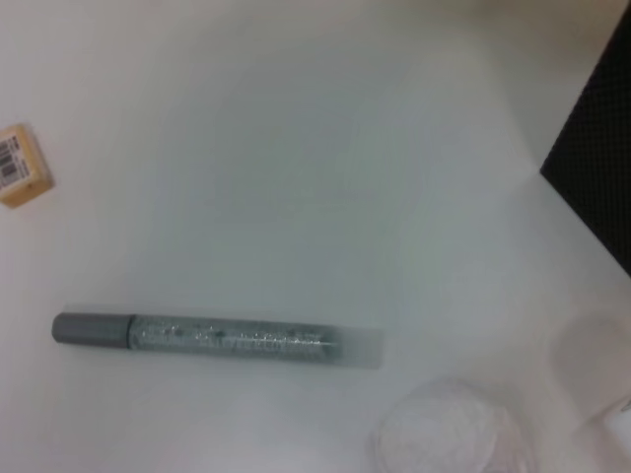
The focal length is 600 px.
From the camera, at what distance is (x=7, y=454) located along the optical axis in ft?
0.780

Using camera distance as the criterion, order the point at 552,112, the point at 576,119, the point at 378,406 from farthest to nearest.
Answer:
the point at 552,112
the point at 378,406
the point at 576,119

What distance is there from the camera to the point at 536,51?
0.891ft

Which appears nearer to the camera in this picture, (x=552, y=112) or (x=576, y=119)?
(x=576, y=119)

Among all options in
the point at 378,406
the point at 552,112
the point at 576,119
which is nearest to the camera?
the point at 576,119

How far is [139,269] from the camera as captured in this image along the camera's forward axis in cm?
25.8

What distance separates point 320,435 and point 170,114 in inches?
6.35

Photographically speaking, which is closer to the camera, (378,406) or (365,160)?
(378,406)

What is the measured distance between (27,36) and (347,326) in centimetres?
22.3

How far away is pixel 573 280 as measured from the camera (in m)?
0.236

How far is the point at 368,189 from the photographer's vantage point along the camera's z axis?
0.259 meters

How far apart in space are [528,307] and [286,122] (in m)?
0.133

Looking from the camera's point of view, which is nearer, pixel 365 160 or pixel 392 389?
pixel 392 389

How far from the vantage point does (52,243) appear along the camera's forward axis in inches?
10.54

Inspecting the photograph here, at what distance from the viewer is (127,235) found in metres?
0.265

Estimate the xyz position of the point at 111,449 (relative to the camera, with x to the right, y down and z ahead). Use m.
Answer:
(-0.082, 0.082, 0.234)

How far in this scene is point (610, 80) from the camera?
0.567 ft

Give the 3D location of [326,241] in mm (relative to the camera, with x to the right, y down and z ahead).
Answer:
(2, 1, 253)

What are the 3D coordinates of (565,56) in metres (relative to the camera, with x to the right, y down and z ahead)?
(0.108, -0.081, 0.269)

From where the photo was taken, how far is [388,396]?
0.751 ft

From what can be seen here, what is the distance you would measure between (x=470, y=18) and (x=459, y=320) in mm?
144

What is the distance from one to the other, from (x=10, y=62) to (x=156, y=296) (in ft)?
0.497

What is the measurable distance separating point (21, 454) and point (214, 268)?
0.342ft
